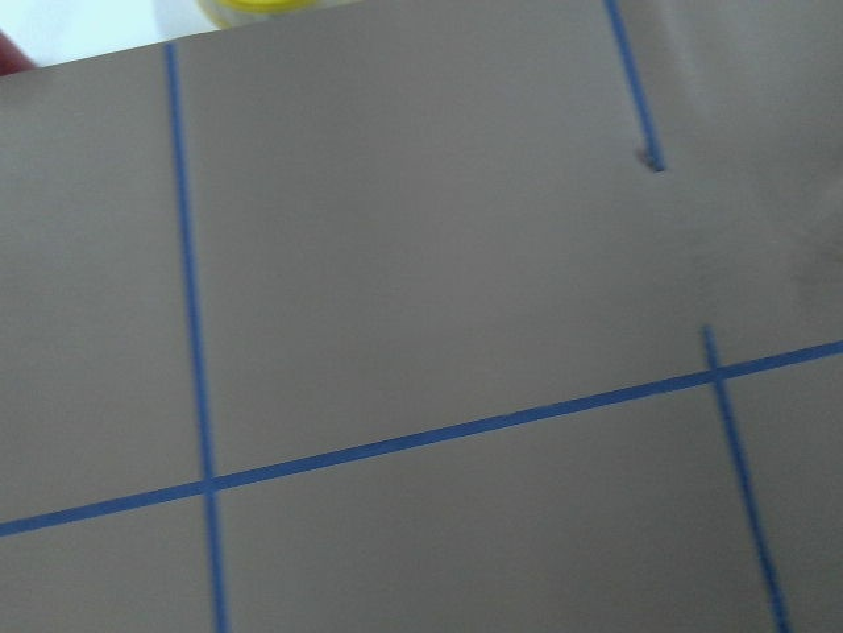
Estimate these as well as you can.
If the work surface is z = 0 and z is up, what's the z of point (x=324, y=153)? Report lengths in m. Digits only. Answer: 0.000
